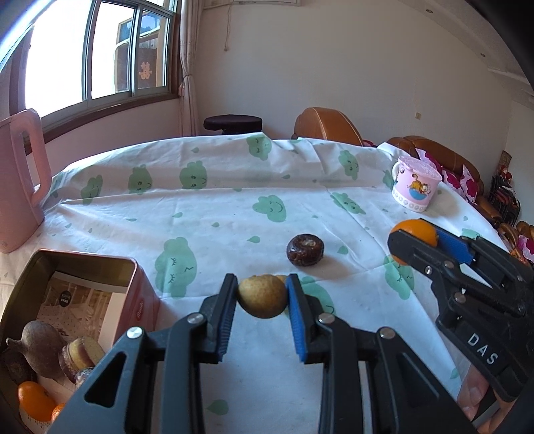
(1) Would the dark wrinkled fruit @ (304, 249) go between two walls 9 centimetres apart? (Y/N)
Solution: Y.
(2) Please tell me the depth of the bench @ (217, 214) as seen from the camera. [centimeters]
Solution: 25.2
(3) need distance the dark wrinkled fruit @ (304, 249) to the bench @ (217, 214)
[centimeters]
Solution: 12.2
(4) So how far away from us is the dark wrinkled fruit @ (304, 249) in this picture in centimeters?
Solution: 18.7
